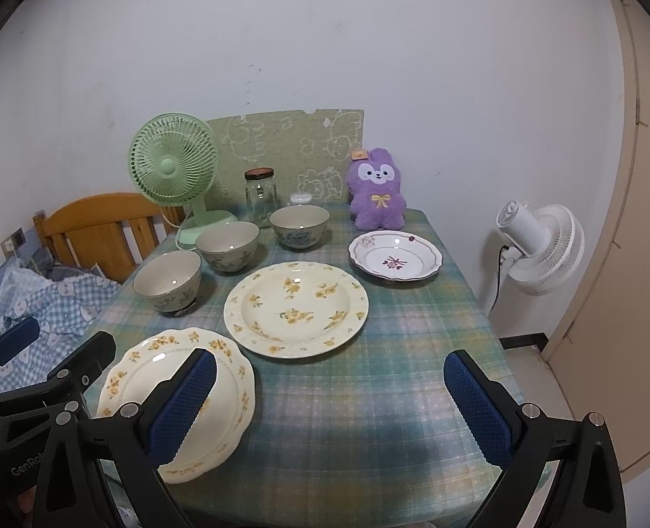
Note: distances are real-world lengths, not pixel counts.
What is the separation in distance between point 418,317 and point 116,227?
102.0cm

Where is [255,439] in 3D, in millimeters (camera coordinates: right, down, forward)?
(-75, 186, 243)

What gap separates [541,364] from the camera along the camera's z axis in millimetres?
1017

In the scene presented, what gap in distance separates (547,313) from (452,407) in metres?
1.198

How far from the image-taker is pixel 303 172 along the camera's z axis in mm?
730

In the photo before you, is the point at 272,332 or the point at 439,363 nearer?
the point at 439,363

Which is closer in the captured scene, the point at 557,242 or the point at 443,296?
the point at 443,296

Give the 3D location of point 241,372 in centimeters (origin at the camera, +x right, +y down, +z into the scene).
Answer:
(-9.7, 12.4, 28.8)

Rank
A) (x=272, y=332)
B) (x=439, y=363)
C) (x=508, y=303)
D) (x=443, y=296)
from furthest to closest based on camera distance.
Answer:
(x=508, y=303)
(x=443, y=296)
(x=272, y=332)
(x=439, y=363)

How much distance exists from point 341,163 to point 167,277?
52.4 centimetres

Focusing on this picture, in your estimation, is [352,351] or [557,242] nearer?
[352,351]

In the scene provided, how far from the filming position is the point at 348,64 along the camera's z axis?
1.839 ft

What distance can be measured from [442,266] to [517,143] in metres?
0.533

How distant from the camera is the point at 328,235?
0.627m

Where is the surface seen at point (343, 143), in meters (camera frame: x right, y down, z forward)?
(0.047, -0.324, 0.681)

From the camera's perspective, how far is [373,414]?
0.877 feet

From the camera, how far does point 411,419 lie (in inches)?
10.13

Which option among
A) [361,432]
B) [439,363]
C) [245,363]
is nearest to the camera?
[361,432]

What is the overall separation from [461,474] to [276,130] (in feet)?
2.598

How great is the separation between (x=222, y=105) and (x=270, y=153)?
20.3cm

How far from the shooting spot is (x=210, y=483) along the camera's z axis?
0.192 m

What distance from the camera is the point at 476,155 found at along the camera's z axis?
66.8cm

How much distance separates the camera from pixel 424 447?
0.741 feet
